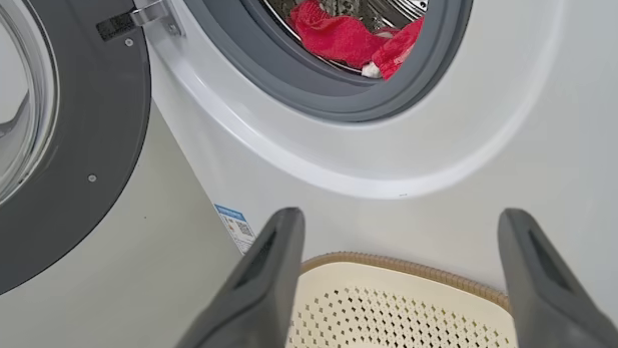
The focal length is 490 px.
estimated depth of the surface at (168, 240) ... 104.8 cm
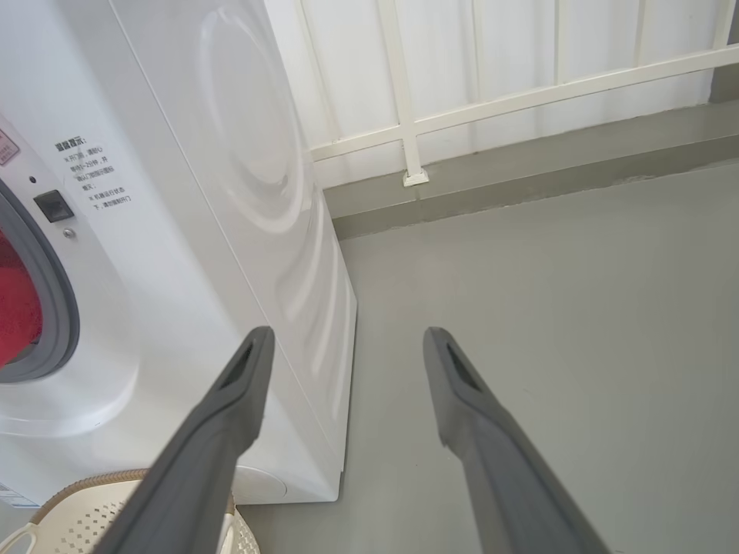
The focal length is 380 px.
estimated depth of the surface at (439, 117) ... 115.3 cm
